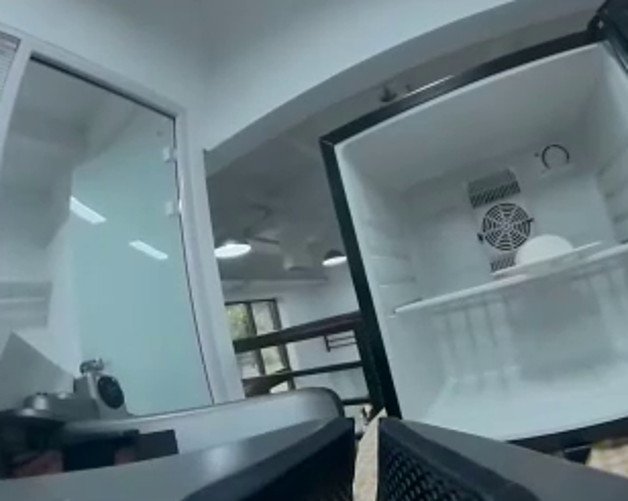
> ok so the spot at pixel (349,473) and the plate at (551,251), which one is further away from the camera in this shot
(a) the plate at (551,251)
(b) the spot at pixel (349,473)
(a)
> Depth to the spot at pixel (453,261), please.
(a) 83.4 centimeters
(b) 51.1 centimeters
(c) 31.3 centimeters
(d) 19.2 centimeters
(b)
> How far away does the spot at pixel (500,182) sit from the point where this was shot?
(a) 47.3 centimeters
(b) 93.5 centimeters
(a)
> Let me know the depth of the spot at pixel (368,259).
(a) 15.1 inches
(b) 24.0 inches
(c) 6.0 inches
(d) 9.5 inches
(a)
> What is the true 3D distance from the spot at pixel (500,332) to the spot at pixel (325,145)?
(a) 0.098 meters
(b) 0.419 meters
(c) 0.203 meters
(b)
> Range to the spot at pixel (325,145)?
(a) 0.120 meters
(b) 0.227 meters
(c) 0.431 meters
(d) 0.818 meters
(c)
